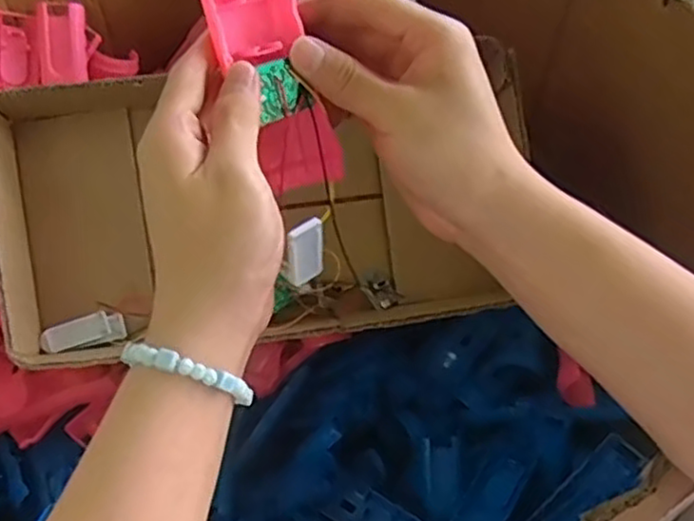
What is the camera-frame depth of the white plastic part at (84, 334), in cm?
60.0
